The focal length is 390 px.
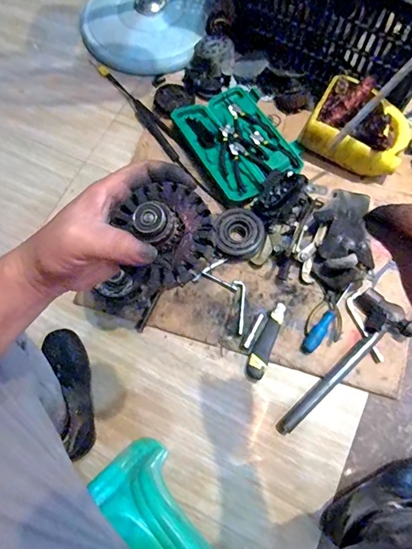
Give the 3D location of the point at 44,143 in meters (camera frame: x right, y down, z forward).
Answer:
(-0.423, -0.344, 1.027)

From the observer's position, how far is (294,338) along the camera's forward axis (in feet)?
2.666

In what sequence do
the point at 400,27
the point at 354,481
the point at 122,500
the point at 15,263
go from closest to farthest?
the point at 15,263 < the point at 122,500 < the point at 354,481 < the point at 400,27

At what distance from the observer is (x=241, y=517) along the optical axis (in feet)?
2.367

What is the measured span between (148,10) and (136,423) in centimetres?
108.9

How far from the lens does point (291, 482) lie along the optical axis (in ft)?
2.420

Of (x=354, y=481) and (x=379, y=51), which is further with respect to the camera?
(x=379, y=51)

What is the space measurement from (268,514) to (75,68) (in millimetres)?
1209

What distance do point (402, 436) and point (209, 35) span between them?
1076 mm

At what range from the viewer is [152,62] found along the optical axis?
3.561 ft

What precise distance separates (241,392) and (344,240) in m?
0.394

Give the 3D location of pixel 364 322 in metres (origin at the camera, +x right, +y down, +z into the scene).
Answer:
(0.324, 0.099, 0.802)

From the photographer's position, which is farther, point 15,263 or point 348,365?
point 348,365

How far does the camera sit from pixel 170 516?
56.6 centimetres

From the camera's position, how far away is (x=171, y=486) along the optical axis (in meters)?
0.748

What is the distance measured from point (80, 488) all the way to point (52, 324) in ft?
1.524

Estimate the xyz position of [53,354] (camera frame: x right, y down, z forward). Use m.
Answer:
(-0.301, 0.158, 0.774)

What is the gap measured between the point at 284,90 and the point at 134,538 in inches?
39.05

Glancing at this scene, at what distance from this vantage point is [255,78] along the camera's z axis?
1.054 m

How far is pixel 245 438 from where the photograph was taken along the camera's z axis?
763 mm

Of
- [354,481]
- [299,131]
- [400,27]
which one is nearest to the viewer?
[354,481]

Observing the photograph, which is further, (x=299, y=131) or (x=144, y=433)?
(x=299, y=131)

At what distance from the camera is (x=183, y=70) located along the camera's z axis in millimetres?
1074
